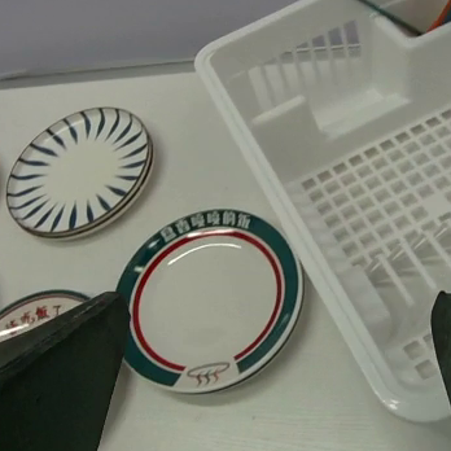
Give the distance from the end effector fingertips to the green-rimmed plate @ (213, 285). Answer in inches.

15.4 in

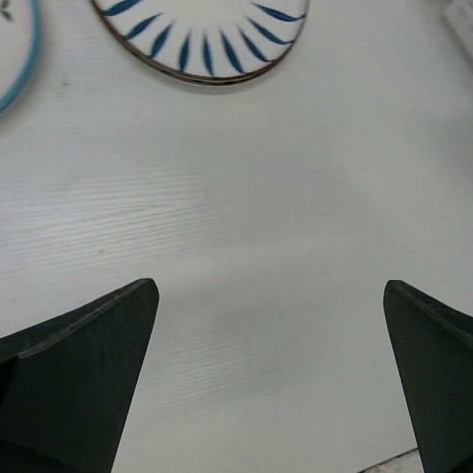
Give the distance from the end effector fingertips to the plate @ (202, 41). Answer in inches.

11.2 in

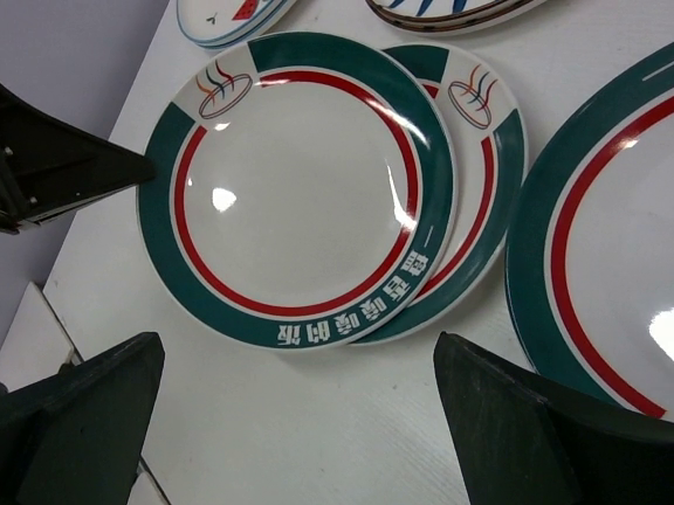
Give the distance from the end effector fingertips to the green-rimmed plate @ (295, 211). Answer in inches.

6.3 in

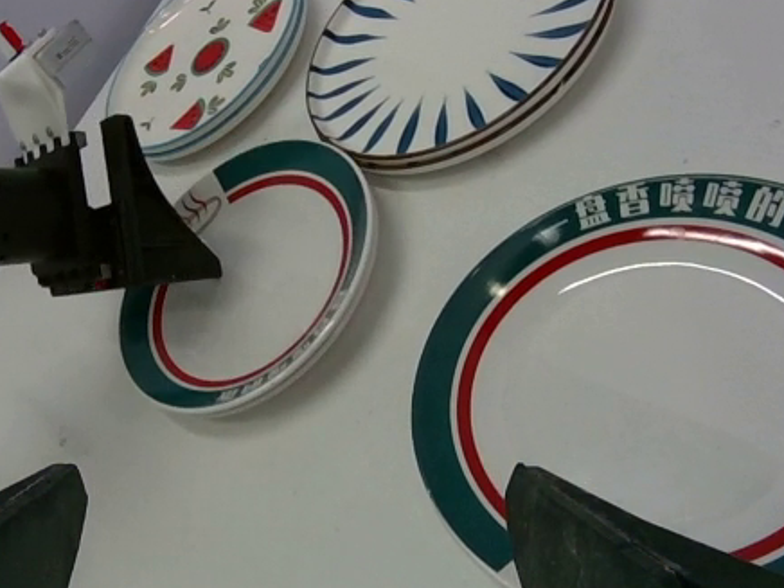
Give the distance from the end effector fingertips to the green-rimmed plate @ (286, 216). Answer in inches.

13.3 in

